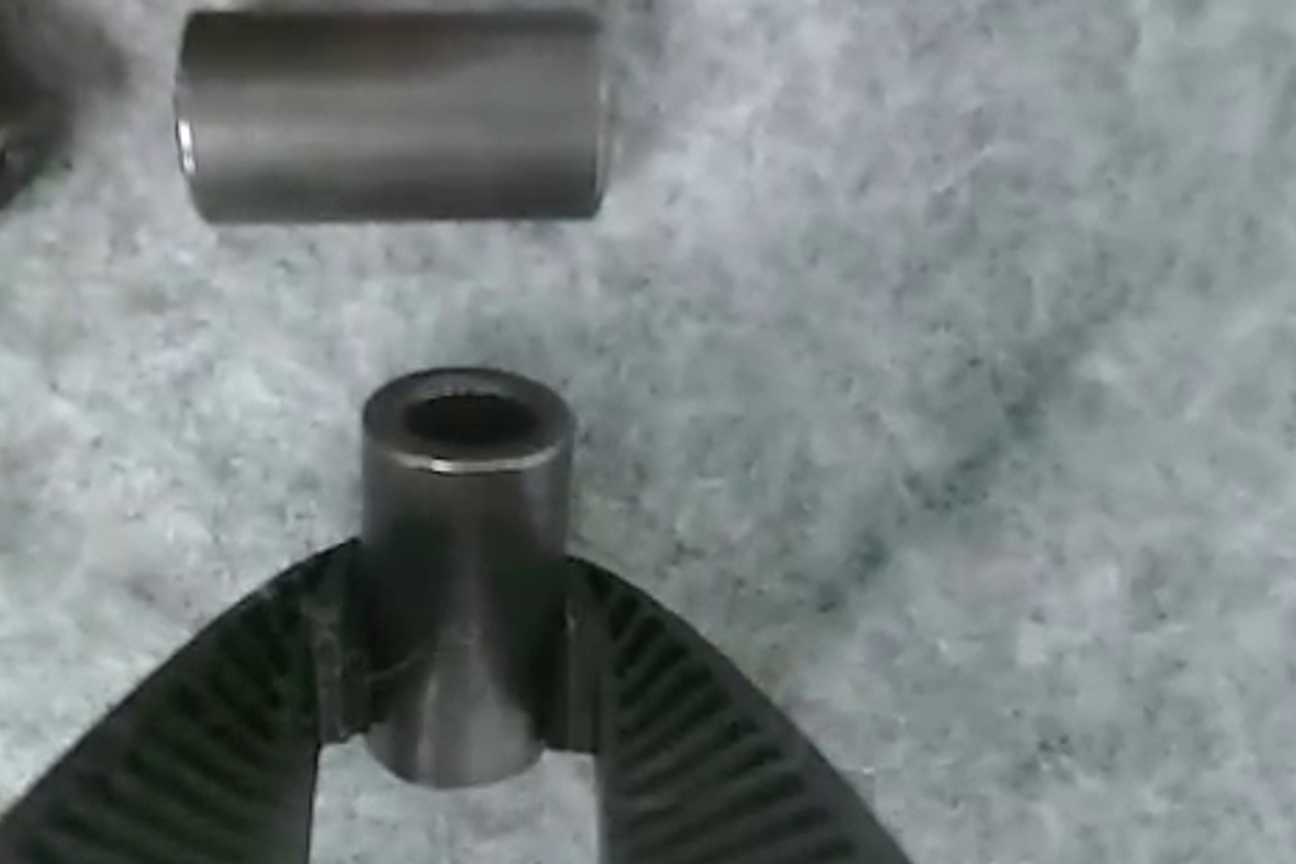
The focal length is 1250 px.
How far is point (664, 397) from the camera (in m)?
0.12
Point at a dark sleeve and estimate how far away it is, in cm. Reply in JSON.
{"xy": [464, 525], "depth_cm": 10.3}
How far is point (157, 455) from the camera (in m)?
0.12
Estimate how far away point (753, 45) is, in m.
0.12
